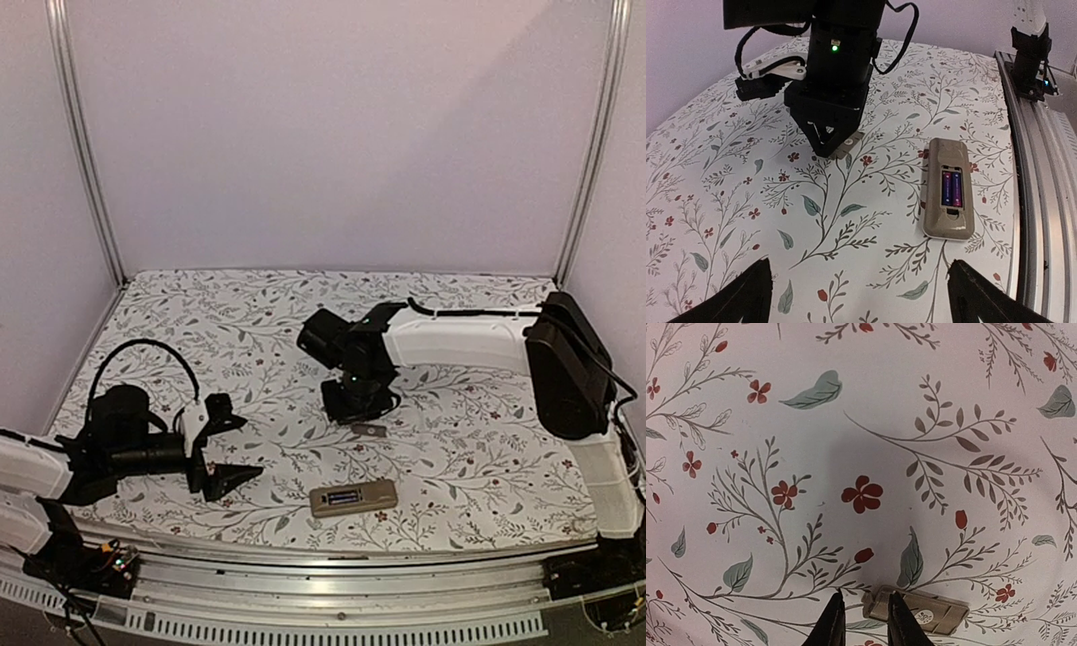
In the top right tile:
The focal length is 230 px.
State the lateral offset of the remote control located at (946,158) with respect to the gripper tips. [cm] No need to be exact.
The TCP must translate sideways to align with the remote control located at (946,158), by 10 centimetres right.

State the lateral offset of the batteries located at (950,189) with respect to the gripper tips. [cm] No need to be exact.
The TCP must translate sideways to align with the batteries located at (950,189), by 9 centimetres right.

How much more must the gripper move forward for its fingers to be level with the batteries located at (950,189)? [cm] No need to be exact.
Measured along the approach axis, the fingertips are short of the batteries located at (950,189) by 12 centimetres.

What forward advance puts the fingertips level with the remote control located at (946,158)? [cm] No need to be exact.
Moving straight along its axis, the tool tip reaches the level of the remote control located at (946,158) after 16 centimetres.

